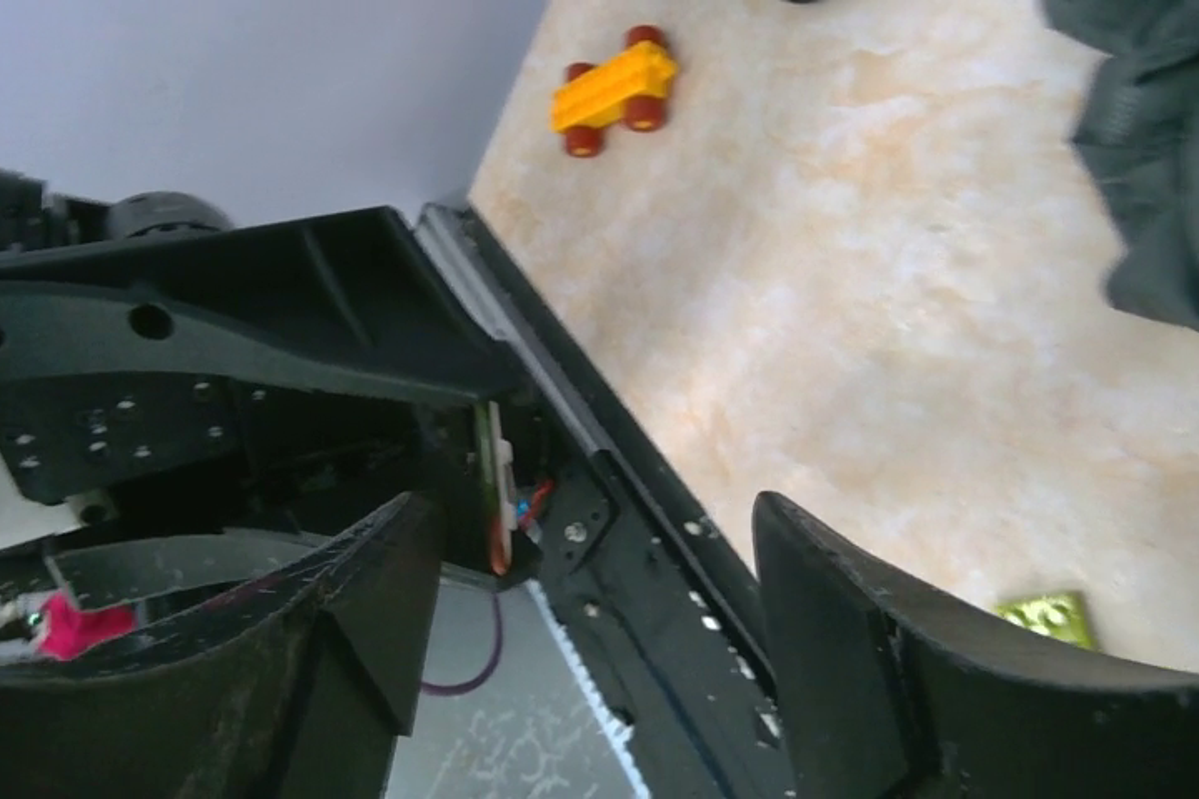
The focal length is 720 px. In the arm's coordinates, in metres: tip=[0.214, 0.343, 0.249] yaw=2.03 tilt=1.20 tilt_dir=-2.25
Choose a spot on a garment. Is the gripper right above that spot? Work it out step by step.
Garment: pixel (1196, 129)
Going straight down, the gripper lands at: (1003, 505)
Gap right in the picture ≈ 0.083 m
Gap up in the picture ≈ 0.122 m
Picture right, in the arm's axes = (cos(yaw), sin(yaw)) = (cos(2.03), sin(2.03)) = (-0.443, 0.896)
Picture up, in the arm's axes = (-sin(yaw), cos(yaw)) = (-0.896, -0.443)
Move = gap right × picture right + gap up × picture up = 0.083 × (-0.443, 0.896) + 0.122 × (-0.896, -0.443) = (-0.146, 0.020) m
Goal = tip + move = (0.214, 0.343) + (-0.146, 0.020) = (0.068, 0.363) m
Length of the move = √((-0.146)² + 0.020²) = 0.147 m
Lined up (within 0.02 m)? 0.147 ≥ 0.02, so no
